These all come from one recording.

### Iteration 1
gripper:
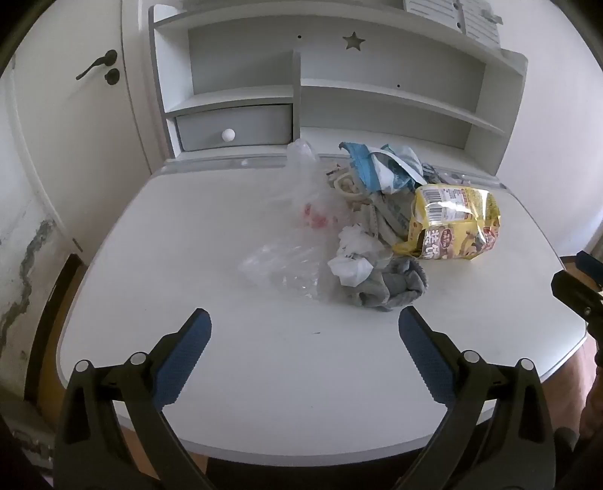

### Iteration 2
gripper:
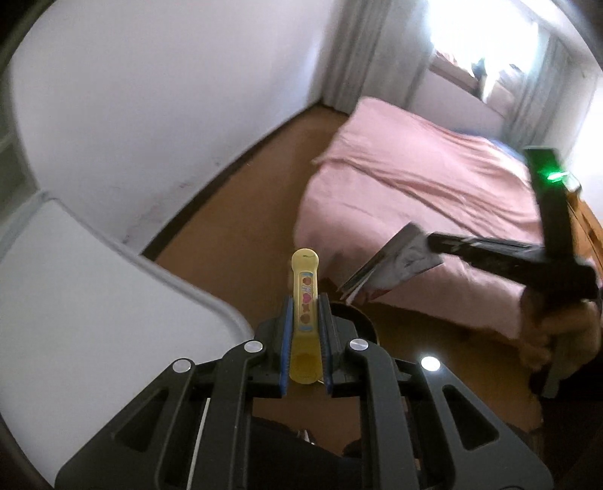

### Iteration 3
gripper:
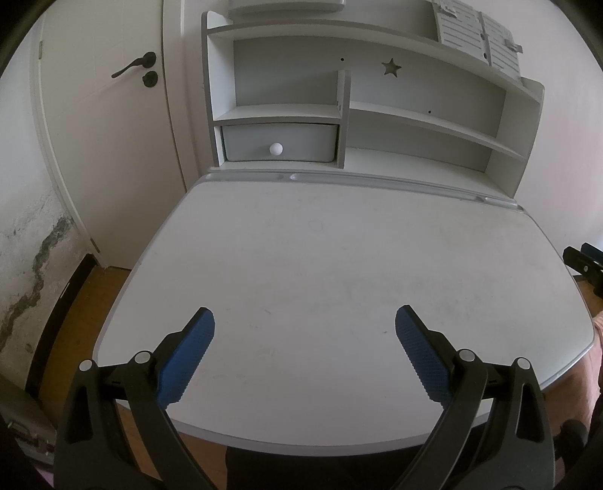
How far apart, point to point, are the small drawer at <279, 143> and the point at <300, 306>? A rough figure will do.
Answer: 13 inches
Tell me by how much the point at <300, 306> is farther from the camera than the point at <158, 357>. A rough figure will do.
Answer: 6 inches
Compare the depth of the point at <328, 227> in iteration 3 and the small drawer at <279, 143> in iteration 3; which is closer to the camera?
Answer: The point at <328, 227> in iteration 3
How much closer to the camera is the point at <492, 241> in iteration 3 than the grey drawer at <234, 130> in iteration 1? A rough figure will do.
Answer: 4 inches
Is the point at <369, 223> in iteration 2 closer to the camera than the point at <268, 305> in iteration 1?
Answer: No
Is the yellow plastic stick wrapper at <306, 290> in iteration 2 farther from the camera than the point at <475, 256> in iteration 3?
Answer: No
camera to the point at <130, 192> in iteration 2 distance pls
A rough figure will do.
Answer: 24 inches
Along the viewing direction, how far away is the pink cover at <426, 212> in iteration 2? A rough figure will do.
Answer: 30 inches
